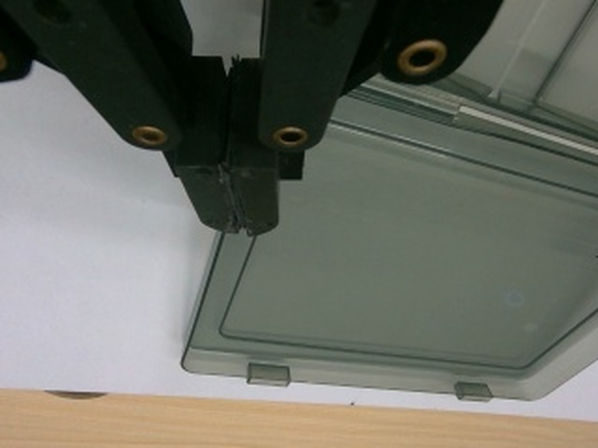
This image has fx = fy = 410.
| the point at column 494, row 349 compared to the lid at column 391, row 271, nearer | the lid at column 391, row 271 |
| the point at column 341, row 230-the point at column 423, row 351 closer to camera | the point at column 341, row 230 |
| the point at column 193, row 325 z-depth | 17.4 centimetres |
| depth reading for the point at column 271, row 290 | 17.1 centimetres |
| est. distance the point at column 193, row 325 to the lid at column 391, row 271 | 8.9 centimetres |
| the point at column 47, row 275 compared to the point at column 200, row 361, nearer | the point at column 47, row 275 |
